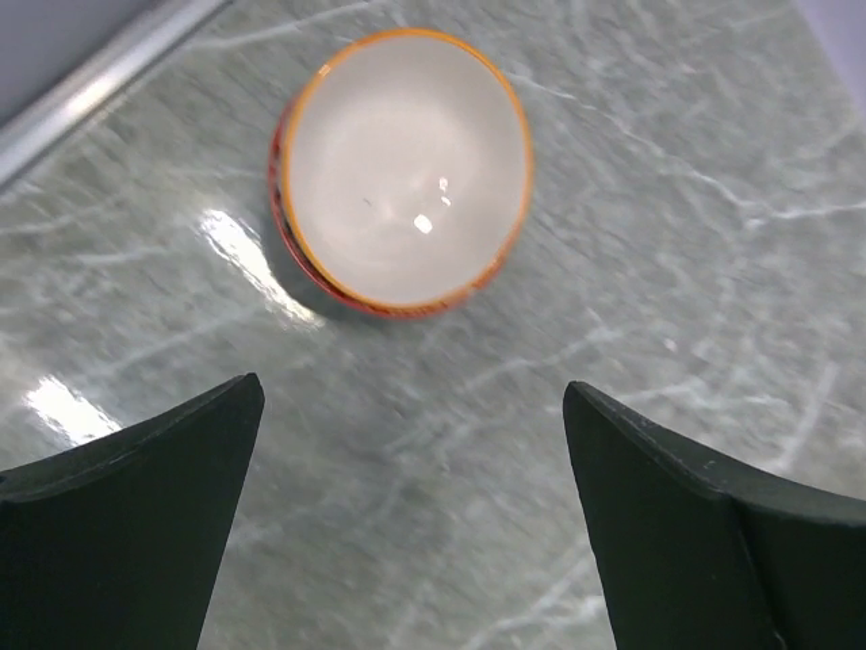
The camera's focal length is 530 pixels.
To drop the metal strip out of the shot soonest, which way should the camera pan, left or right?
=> right
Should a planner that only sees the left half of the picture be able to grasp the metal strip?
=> yes
